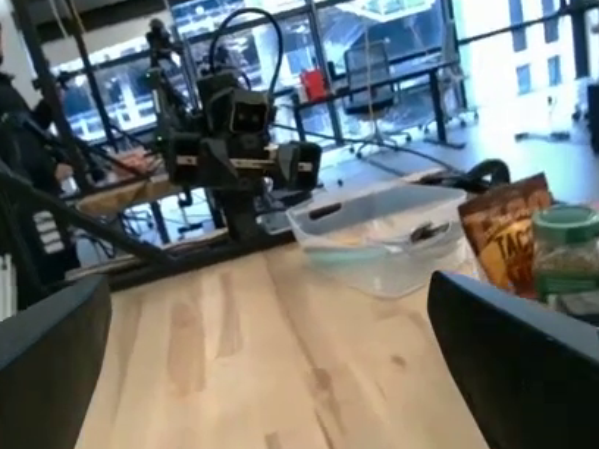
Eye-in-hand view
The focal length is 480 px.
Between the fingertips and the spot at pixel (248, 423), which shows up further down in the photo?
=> the spot at pixel (248, 423)
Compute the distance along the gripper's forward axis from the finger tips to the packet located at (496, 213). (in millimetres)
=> 265 millimetres
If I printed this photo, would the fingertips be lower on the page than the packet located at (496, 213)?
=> yes
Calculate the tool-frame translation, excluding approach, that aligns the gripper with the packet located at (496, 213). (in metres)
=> right: 0.199 metres / down: 0.075 metres
